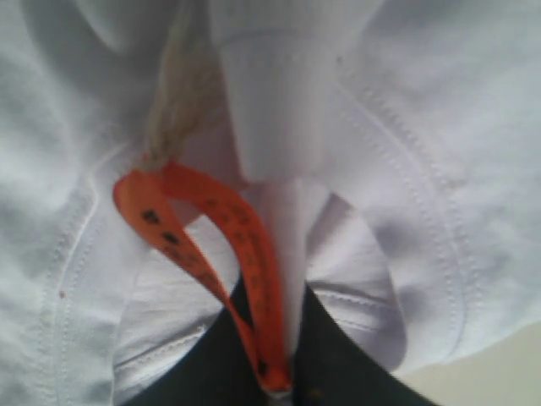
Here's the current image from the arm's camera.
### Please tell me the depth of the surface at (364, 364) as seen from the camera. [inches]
2.9 inches

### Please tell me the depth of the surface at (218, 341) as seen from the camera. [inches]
3.2 inches

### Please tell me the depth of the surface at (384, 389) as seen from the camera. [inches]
2.5 inches

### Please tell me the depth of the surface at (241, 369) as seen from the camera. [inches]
2.8 inches

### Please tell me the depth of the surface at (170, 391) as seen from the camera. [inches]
2.5 inches

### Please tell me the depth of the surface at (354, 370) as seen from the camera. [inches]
2.8 inches

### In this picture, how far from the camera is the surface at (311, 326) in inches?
3.4 inches

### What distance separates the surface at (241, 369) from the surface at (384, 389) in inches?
0.9 inches

